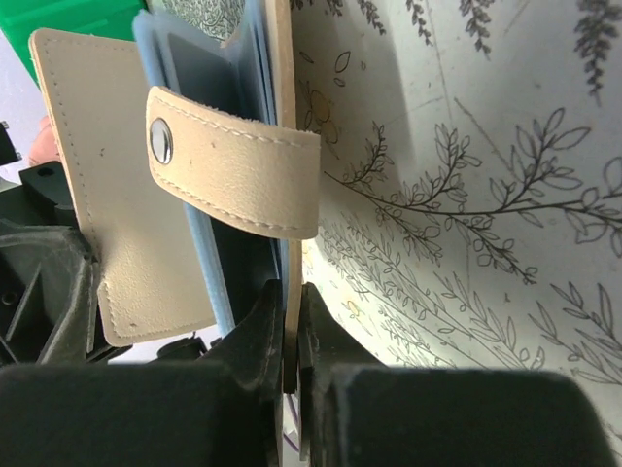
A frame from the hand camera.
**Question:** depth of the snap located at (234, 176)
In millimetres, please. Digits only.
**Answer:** 86

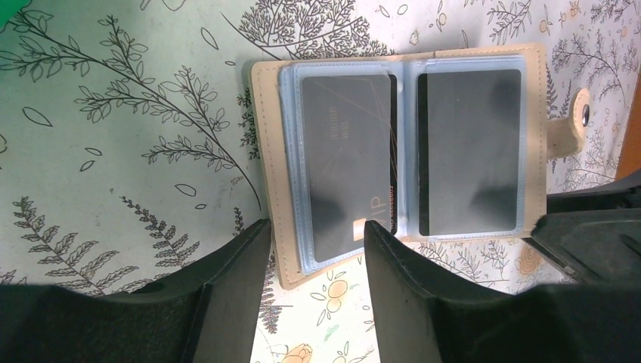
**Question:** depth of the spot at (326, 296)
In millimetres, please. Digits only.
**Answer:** 179

